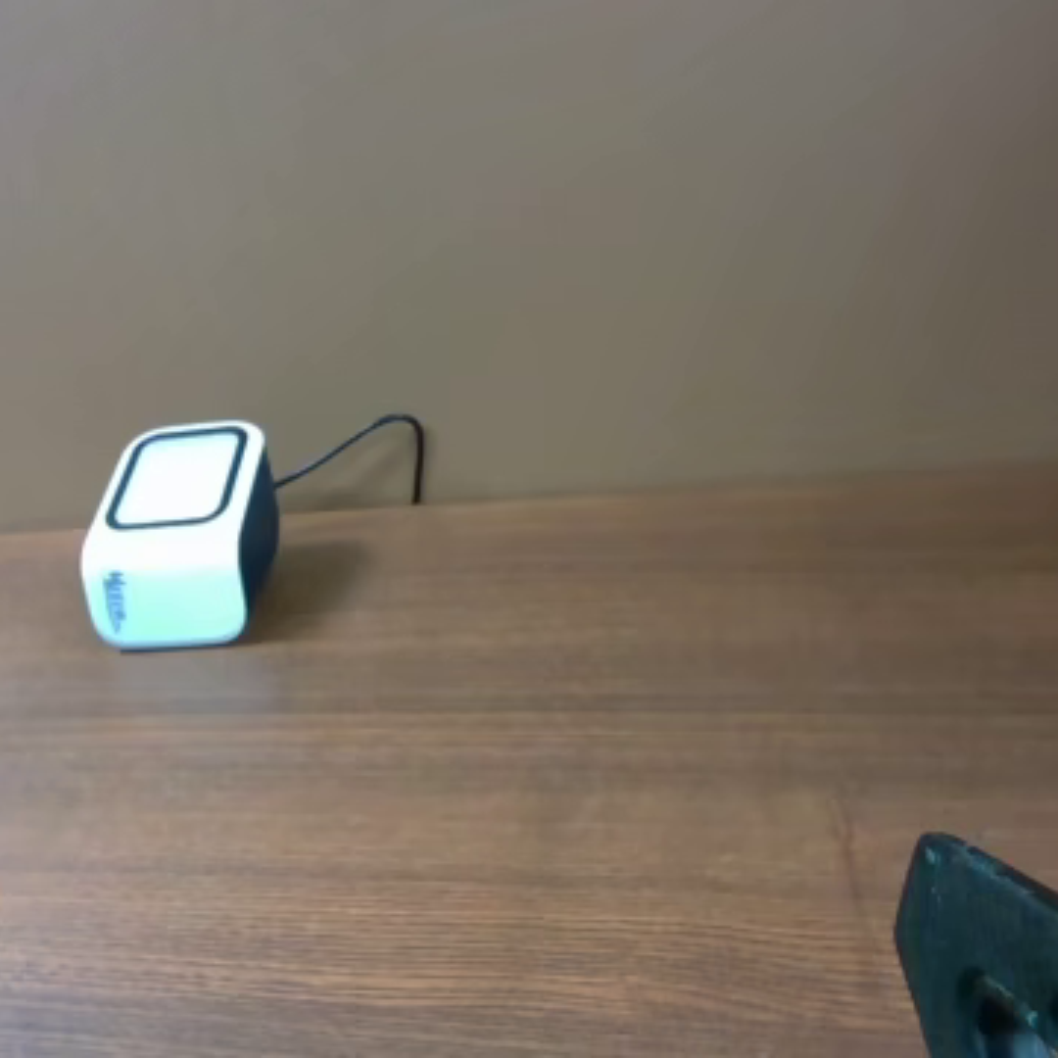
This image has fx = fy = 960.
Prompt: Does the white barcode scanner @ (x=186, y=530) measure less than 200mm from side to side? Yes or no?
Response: yes

